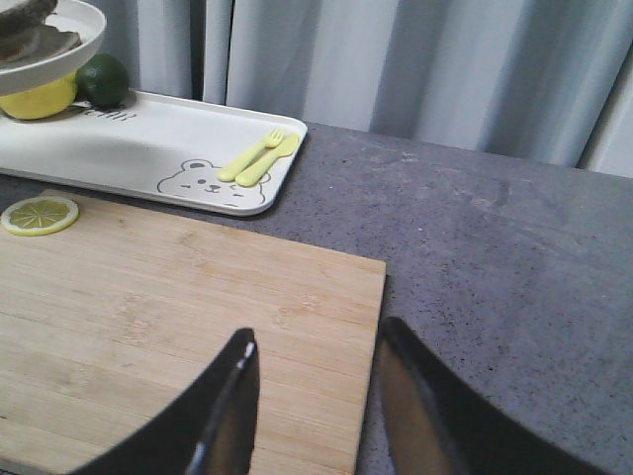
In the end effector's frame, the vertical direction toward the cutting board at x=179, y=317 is down.
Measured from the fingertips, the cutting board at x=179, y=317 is 24.9cm away.
